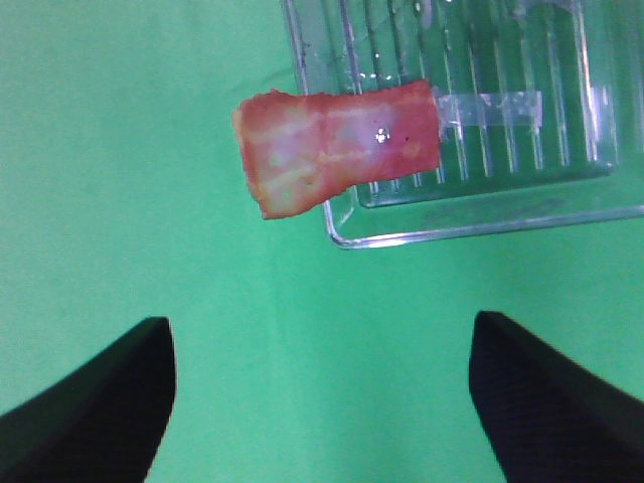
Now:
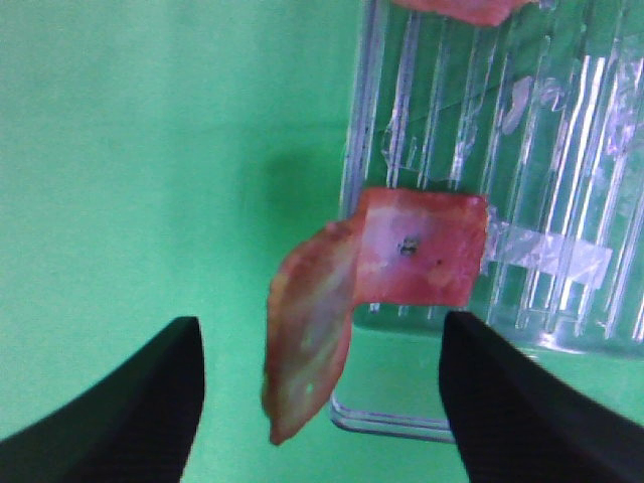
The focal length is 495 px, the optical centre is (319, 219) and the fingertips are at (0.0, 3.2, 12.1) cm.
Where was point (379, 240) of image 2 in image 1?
[359, 135]
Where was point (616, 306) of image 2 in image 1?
[564, 138]
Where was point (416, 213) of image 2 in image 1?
[380, 108]
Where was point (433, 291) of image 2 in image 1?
[409, 161]
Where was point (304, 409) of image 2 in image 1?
[286, 205]
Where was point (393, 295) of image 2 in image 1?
[382, 172]
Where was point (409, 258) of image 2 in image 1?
[385, 142]
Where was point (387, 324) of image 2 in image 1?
[387, 199]
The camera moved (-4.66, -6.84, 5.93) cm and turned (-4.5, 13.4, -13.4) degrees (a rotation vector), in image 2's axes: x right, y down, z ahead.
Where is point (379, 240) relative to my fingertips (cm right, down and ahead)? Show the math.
In image 1: (359, 135)
Lens distortion: small
Corrected for the turn = (359, 135) rotated by (4.5, -13.4, 13.4) degrees = (267, 92)
Disparity in y = 92 − 240 = -148 px
Pixels from centre = 92 − 219 = -127 px
Depth = (focal length × move down − pixels from centre × move ahead) ÷ disparity = (495 × (-6.84) − (-127) × 5.93) ÷ (-148) = (-3385.8 − (-753.11)) ÷ (-148) = -2632.69 ÷ (-148) = 17.8 cm
Right of the camera = (x − centre x) × depth ÷ focal length = (379 − 319) × 17.8 ÷ 495 = 2.2 cm
Down from the camera = (y − centre y) × depth ÷ focal length = (240 − 219) × 17.8 ÷ 495 = 0.8 cm
Offset = (right, down, depth) − fingertips = (2.2, 0.8, 17.8) − (0.0, 3.2, 12.1) = (2.2, -2.4, 5.7) cm
Between the fingers? no
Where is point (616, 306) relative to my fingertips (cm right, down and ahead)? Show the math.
In image 1: (564, 138)
Lens distortion: small
Corrected for the turn = (564, 138) rotated by (4.5, -13.4, 13.4) degrees = (451, 148)
Disparity in x = 451 − 616 = -165 px
Pixels from centre = 451 − 319 = 132 px
Depth = (focal length × move right − pixels from centre × move ahead) ÷ disparity = (495 × (-4.66) − 132 × 5.93) ÷ (-165) = (-2306.7 − 782.76) ÷ (-165) = -3089.46 ÷ (-165) = 18.7 cm
Right of the camera ≈ 11.0 cm
Down from the camera ≈ 3.2 cm
Offset = (right, down, depth) − fingertips = (11.0, 3.2, 18.7) − (0.0, 3.2, 12.1) = (11.0, 0.0, 6.6) cm
Between the fingers? no
